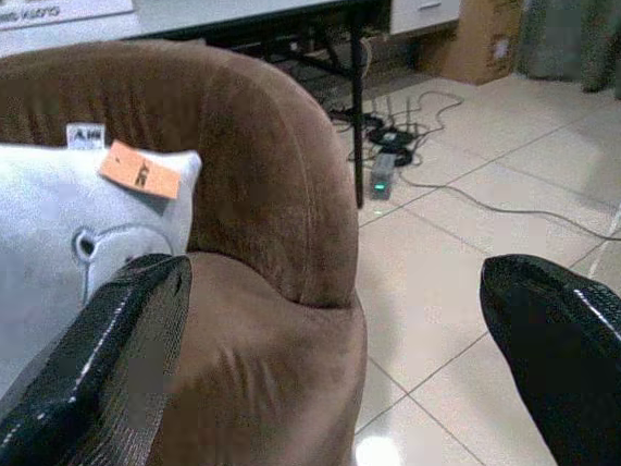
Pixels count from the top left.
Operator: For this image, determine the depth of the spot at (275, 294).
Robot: 0.723 metres
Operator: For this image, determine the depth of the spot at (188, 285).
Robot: 0.102 metres
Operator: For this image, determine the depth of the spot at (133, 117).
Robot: 0.758 metres
